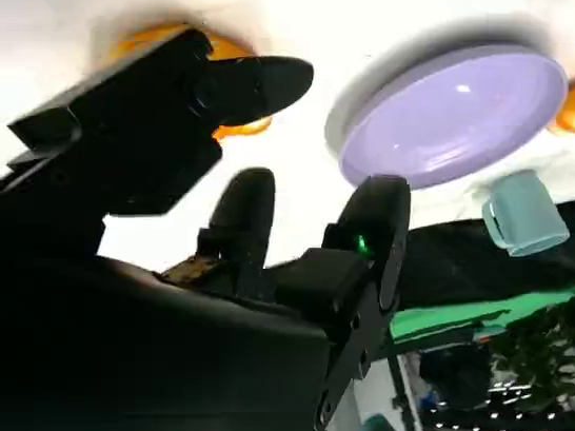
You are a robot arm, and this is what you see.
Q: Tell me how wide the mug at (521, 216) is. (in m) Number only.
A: 0.087
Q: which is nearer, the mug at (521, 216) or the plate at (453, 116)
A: plate
